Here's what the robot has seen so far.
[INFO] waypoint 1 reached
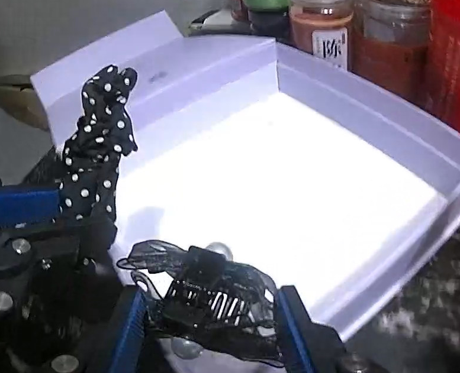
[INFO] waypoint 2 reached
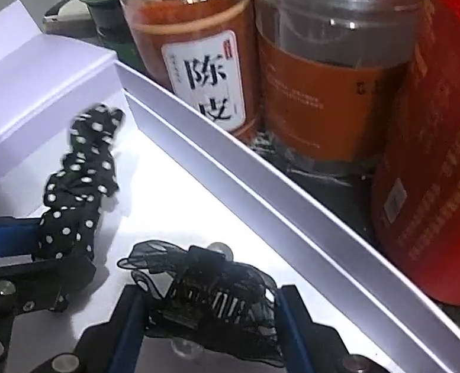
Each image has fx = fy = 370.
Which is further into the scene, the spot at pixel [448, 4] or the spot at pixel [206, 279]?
spot at pixel [206, 279]
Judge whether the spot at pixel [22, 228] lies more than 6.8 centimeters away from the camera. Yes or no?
Yes
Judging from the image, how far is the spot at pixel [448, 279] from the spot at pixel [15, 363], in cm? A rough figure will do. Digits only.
21
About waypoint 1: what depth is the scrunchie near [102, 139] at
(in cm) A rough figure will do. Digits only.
15
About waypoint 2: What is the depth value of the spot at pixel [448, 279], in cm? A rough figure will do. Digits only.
13
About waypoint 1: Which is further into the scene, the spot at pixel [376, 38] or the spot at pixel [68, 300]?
spot at pixel [376, 38]
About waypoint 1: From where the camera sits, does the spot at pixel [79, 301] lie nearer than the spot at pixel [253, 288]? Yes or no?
No
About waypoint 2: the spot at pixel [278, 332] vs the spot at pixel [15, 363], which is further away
spot at pixel [15, 363]
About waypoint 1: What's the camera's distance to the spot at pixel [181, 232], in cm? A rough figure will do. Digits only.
26
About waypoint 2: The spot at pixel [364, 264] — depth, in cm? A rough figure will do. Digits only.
11
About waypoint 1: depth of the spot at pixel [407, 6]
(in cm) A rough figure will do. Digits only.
24
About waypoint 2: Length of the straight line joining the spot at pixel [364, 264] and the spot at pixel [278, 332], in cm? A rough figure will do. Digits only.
4
